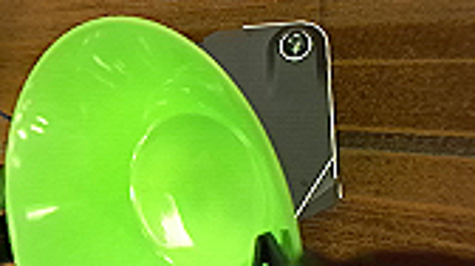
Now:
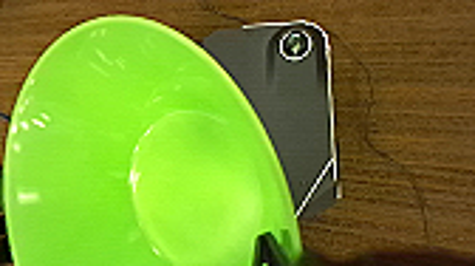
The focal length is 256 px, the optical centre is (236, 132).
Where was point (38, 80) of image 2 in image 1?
moved
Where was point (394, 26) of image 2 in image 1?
out of view
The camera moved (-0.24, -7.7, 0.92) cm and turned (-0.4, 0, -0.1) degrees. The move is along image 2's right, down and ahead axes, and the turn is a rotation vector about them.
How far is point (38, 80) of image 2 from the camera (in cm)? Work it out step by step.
Same point in image 1: it moved, so can't triangulate
Depth by eye ≈ 15.0 cm
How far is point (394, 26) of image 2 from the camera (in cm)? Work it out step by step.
Same point in image 1: out of view, so can't triangulate
Depth by eye ≈ 50.9 cm
